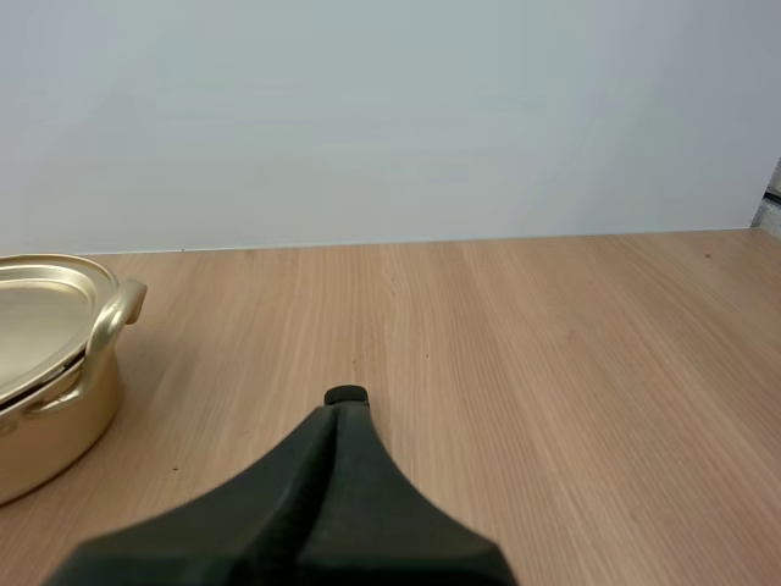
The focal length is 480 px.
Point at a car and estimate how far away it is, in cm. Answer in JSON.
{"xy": [345, 394], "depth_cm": 28.7}
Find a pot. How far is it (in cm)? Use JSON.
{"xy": [50, 366], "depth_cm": 22.4}
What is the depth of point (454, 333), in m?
0.360
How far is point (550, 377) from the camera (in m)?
0.319
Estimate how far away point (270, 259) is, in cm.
46.4
